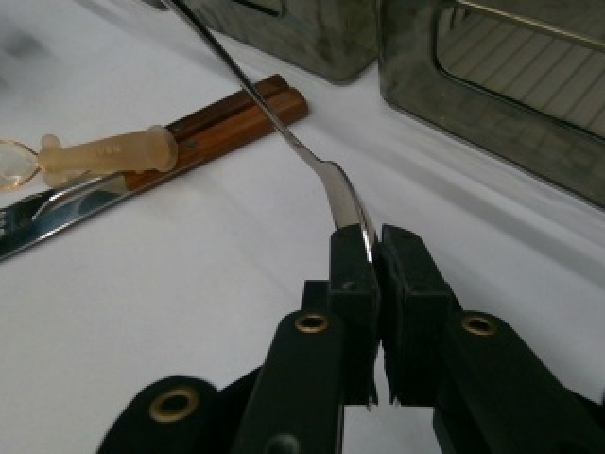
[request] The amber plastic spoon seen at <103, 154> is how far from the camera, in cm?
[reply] Approximately 19.8 cm.
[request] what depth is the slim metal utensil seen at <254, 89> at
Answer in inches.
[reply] Approximately 8.6 in.
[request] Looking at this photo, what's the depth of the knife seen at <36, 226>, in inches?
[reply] Approximately 8.3 in.
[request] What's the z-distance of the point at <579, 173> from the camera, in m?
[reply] Approximately 0.143 m.
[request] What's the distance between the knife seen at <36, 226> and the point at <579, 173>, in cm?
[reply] Approximately 24.2 cm.
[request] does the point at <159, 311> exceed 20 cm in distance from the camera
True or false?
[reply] False.
